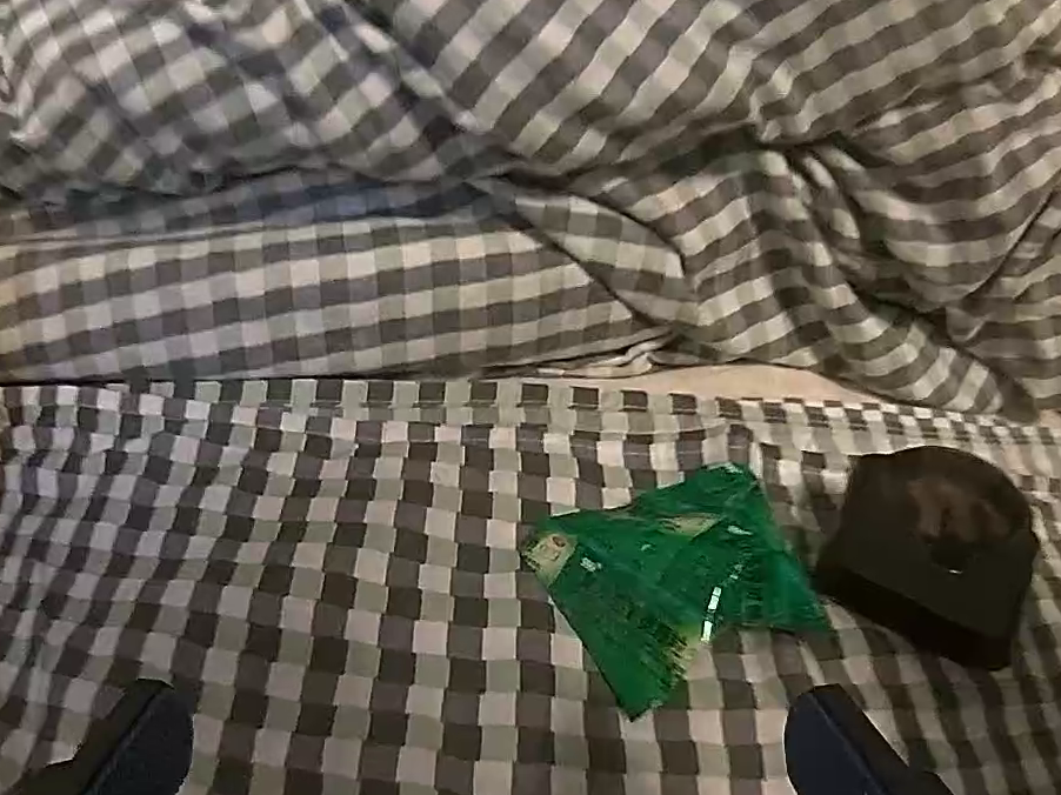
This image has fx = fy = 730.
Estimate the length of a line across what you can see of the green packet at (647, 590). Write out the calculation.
Physical size ≈ 6.4 cm
Endpoints: (573, 626), (777, 528)
Size in the image = √((777 − 573)² + (626 − 528)²) = 226 px
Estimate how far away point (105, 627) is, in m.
0.19
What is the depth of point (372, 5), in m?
0.18
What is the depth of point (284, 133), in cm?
20.3
